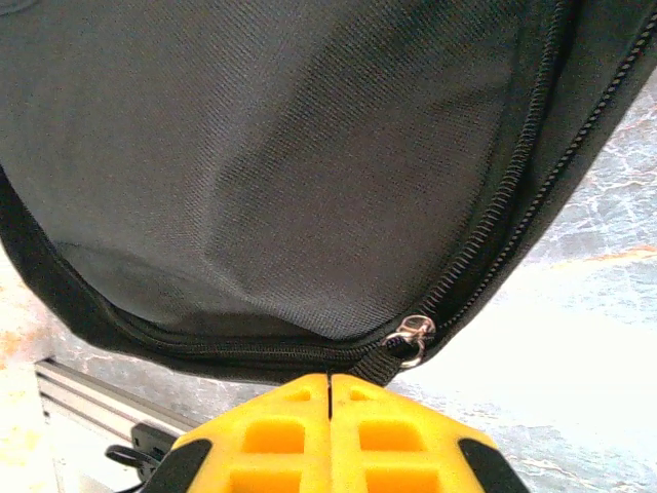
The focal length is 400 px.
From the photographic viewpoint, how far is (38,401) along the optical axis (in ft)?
1.78

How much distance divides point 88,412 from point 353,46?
536 millimetres

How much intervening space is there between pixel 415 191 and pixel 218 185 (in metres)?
0.07

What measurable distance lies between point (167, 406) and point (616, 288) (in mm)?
386

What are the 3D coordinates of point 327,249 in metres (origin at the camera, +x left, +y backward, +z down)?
(0.002, -0.150, 0.002)

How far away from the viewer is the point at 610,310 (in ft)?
0.62

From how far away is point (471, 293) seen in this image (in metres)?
0.14

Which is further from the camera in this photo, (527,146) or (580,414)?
(580,414)

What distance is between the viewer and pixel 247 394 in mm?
330

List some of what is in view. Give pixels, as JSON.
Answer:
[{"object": "silver zip slider", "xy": [411, 339]}]

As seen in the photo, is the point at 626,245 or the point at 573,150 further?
the point at 626,245

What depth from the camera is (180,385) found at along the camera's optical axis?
0.38m

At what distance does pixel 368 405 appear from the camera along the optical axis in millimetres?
75

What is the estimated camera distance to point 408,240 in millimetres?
147

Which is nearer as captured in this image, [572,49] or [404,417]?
[404,417]

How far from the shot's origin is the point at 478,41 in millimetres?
131

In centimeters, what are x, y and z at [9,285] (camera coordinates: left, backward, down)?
(40.5, -49.8, 5.2)

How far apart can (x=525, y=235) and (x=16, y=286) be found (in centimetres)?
59.8
